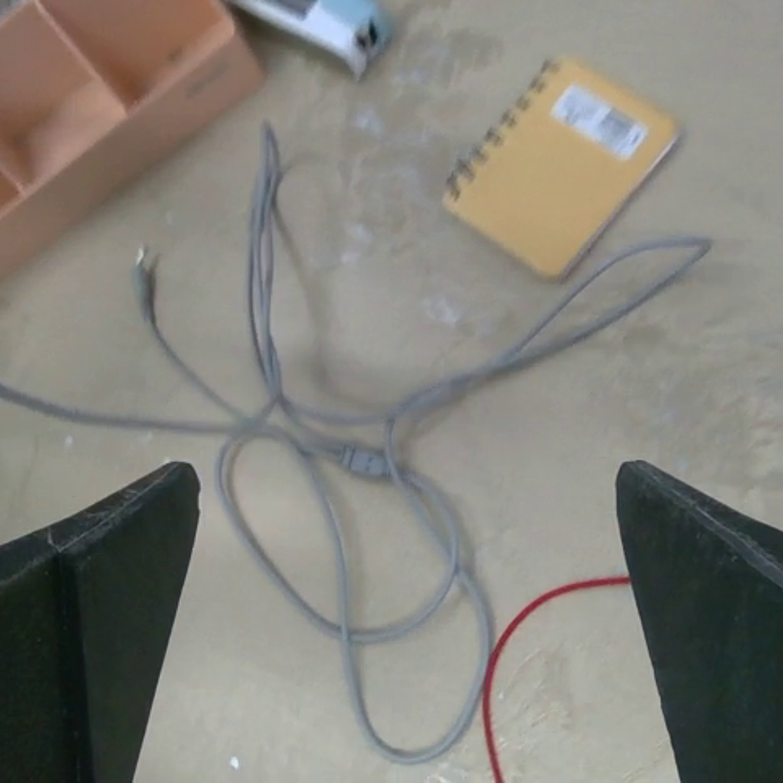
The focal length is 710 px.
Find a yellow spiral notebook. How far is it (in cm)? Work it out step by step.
Pixel: (561, 162)
Opposite edges: (496, 241), (619, 87)
Size in the image = √((619 - 496)² + (241 - 87)²) = 197 px
Physical size ≈ 10.5 cm
Distance = focal length · physical size / size in the image = 710 · 10.5 / 197 = 37.8 cm
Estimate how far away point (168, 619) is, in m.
0.130
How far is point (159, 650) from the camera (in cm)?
12.6
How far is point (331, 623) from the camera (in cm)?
36.7
